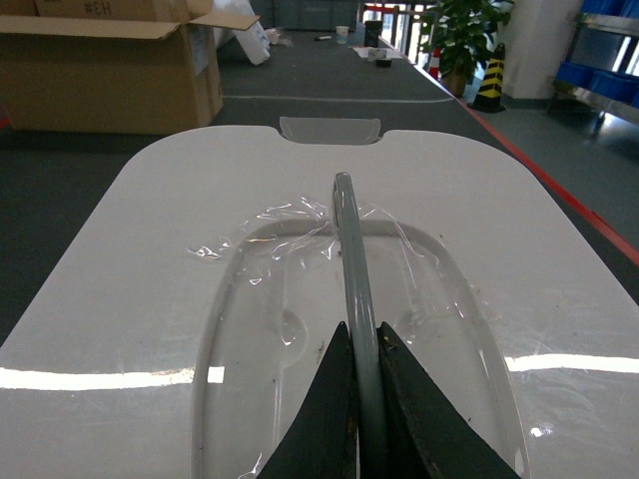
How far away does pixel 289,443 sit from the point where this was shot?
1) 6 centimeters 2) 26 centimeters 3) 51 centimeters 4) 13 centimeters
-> 1
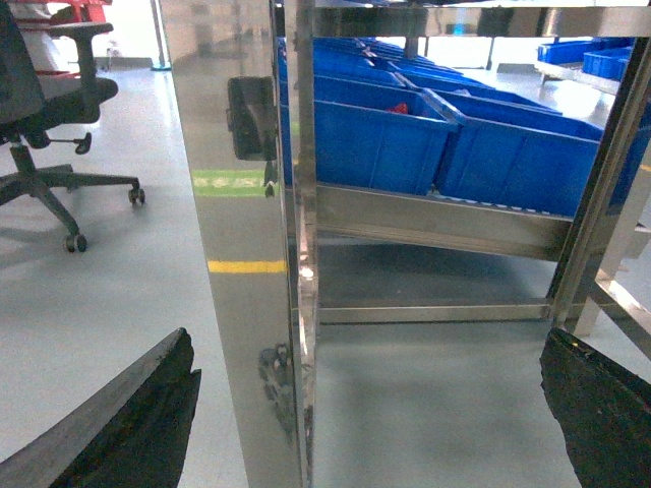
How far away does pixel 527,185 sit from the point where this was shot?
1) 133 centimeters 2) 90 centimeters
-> 2
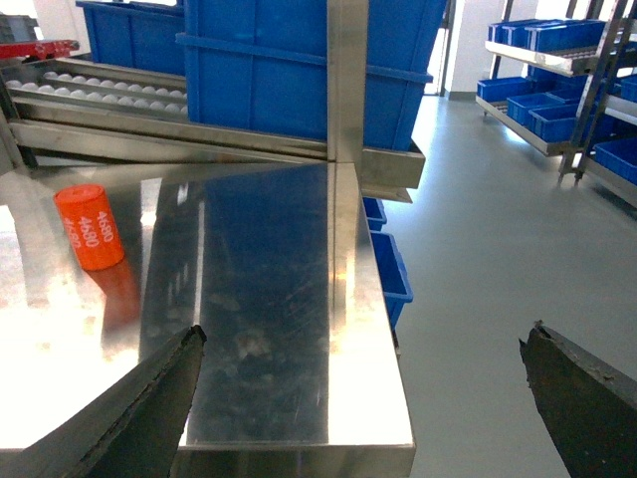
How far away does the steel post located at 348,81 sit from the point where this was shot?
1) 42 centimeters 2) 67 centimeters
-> 2
